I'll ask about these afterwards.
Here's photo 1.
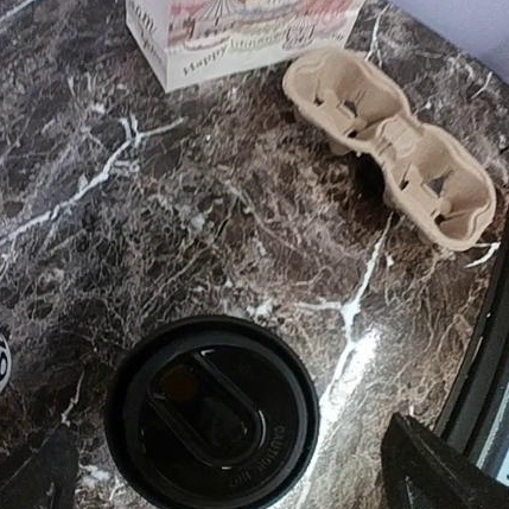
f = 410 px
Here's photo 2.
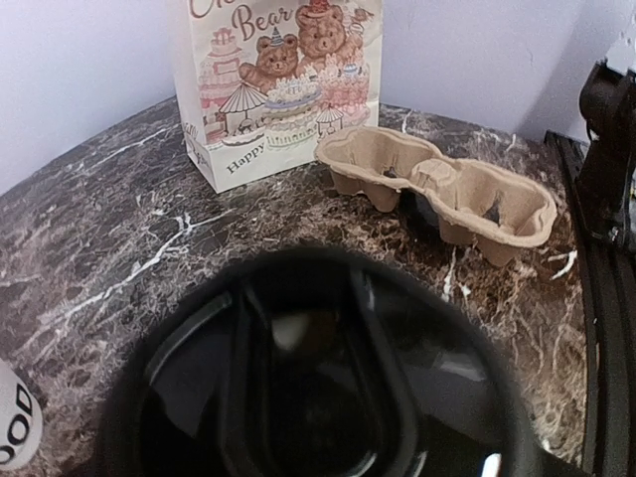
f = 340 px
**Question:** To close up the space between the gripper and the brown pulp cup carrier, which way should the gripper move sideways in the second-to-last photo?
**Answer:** right

